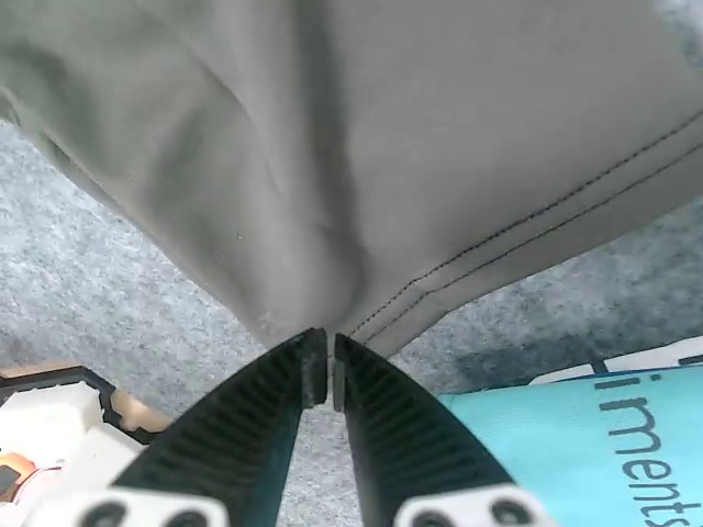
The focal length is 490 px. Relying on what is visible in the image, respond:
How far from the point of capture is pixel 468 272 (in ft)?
0.545

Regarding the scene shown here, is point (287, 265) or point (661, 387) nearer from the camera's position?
point (661, 387)

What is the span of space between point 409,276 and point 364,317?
2.3 centimetres

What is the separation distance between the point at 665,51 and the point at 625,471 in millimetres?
122

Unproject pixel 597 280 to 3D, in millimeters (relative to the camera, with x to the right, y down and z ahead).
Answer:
(80, 6, 169)

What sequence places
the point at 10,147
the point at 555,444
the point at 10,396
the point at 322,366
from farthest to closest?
the point at 10,396 > the point at 10,147 > the point at 555,444 > the point at 322,366

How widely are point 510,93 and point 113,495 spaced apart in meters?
0.132

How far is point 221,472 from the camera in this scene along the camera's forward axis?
8.3 centimetres

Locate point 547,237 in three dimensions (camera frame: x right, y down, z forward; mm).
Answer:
(59, -8, 158)

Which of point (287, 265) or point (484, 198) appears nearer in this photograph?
point (484, 198)

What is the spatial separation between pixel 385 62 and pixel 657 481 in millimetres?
151

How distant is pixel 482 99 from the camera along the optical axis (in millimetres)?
142

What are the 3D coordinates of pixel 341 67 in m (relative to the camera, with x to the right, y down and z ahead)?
(-0.006, -0.057, 0.143)

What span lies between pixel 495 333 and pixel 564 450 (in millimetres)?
48

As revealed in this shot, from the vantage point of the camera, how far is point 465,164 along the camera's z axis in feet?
0.496

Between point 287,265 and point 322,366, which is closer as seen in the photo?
point 322,366

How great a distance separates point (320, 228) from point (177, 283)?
0.231 ft

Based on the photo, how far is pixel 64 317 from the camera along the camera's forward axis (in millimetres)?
220

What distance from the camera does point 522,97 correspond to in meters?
0.140

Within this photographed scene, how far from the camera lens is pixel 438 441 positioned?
92mm

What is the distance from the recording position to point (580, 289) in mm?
172

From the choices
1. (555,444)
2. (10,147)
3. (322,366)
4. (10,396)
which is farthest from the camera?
(10,396)

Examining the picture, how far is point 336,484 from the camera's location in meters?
0.258
